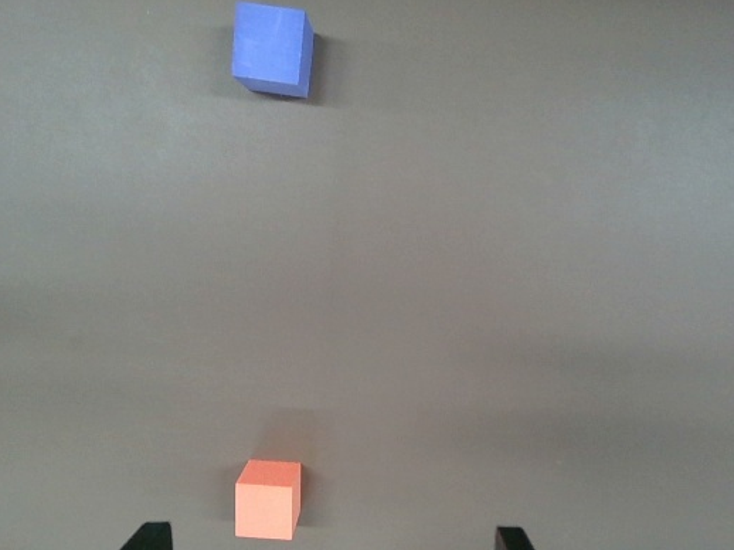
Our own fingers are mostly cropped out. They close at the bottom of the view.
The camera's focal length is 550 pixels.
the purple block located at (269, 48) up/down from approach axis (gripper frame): 10.7 inches up.
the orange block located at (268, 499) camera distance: 22.7 inches.
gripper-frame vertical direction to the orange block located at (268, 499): Down.
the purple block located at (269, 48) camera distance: 18.6 inches.
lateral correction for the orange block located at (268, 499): Left.
